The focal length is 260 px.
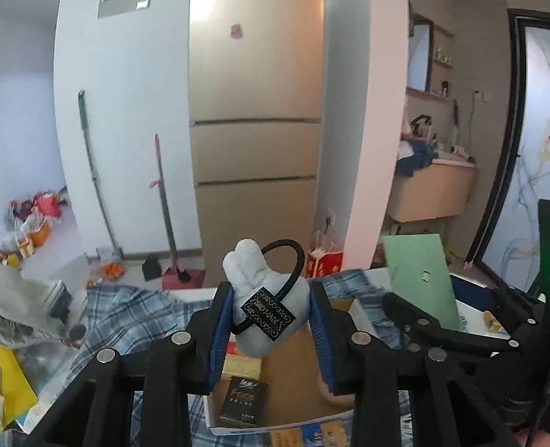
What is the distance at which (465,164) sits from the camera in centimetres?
135.4

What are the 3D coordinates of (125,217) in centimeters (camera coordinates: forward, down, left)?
(149.2, -3.9, 98.3)

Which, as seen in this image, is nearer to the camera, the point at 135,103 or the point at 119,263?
the point at 135,103

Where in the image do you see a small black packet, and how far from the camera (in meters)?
[243, 400], 0.257 meters

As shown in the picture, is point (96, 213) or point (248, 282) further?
point (96, 213)

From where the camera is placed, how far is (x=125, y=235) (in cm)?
155.0

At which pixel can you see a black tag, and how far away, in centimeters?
(269,313), 10.1 centimeters

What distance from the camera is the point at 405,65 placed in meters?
0.992

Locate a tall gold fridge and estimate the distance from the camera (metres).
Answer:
(256, 106), 0.902 metres

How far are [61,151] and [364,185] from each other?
182.1 centimetres

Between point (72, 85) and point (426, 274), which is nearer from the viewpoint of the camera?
point (426, 274)

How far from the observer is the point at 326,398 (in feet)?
0.904

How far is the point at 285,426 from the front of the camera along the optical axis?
8.80 inches

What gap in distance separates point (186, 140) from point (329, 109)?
865mm

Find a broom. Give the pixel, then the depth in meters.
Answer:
[166,208], 1.194 meters

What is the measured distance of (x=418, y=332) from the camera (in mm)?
123

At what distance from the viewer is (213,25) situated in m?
0.711

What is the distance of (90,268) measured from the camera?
1478mm

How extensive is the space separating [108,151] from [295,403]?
1.568 metres

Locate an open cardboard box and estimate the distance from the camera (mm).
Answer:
[291, 383], 303 mm

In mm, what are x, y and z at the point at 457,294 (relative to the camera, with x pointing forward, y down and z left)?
(179, 62, -161)

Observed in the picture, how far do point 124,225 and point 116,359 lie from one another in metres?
1.741
